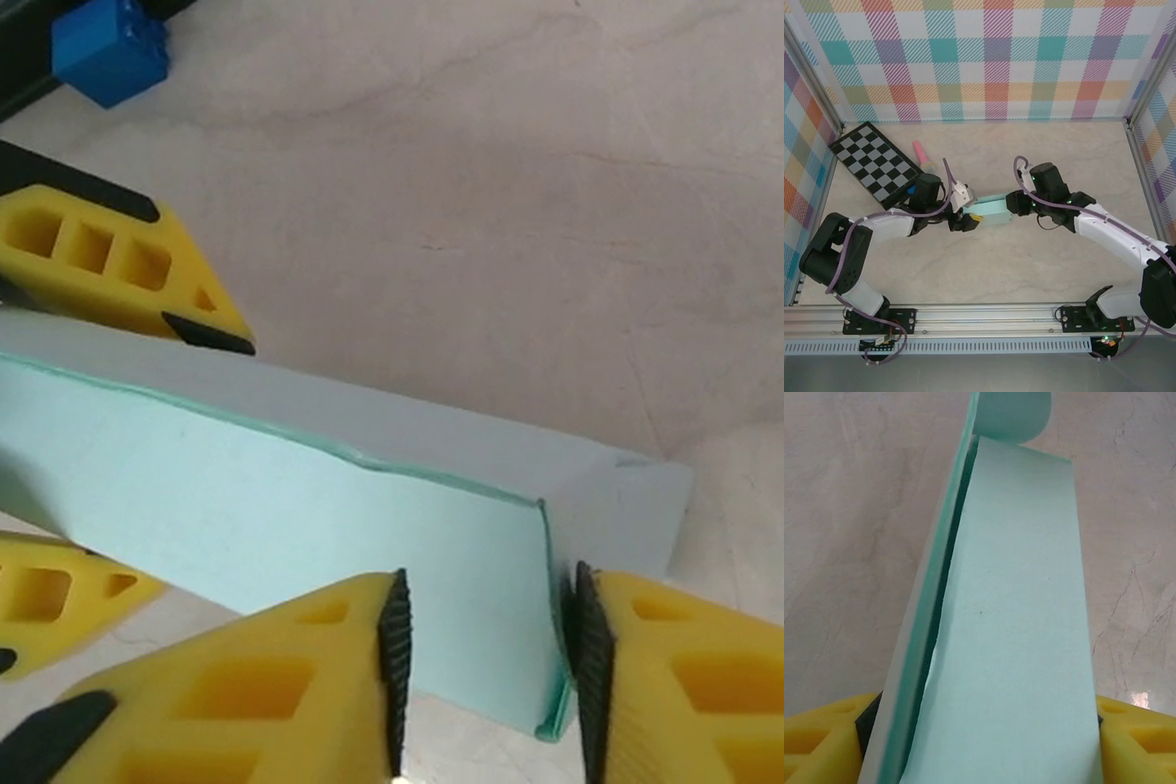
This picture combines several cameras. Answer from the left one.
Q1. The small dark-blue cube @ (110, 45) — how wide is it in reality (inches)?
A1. Close to 2 in.

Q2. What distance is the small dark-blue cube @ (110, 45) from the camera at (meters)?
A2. The small dark-blue cube @ (110, 45) sits about 0.33 m away.

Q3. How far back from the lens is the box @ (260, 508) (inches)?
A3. It's about 5 in away.

